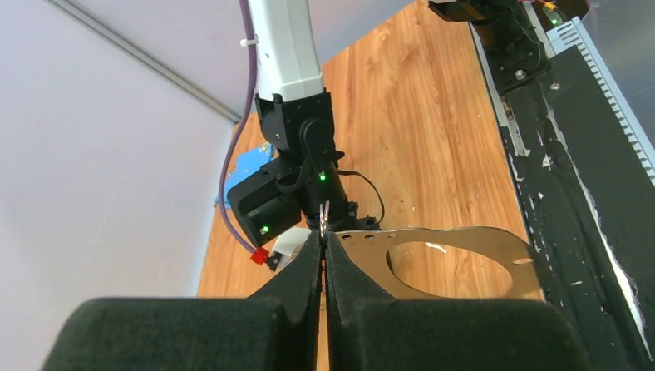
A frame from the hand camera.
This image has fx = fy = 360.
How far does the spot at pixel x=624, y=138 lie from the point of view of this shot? Roughly 38.1 cm.
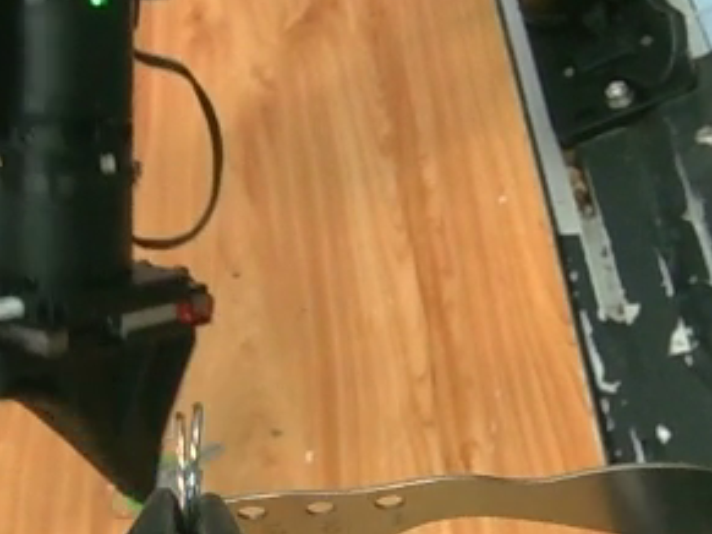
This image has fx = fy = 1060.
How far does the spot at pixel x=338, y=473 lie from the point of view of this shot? Roughly 51.6 cm.
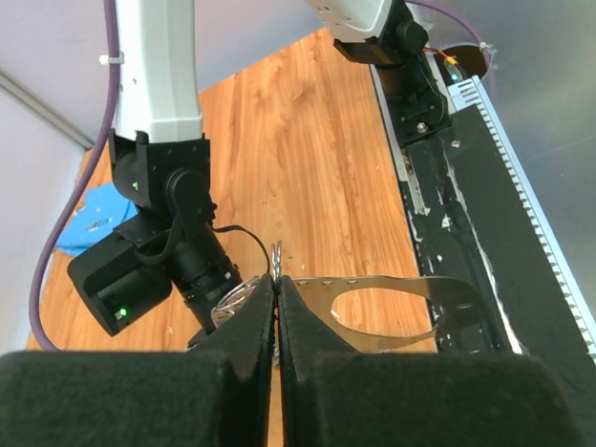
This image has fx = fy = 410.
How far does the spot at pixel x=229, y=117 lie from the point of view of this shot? Roughly 77.6 cm.
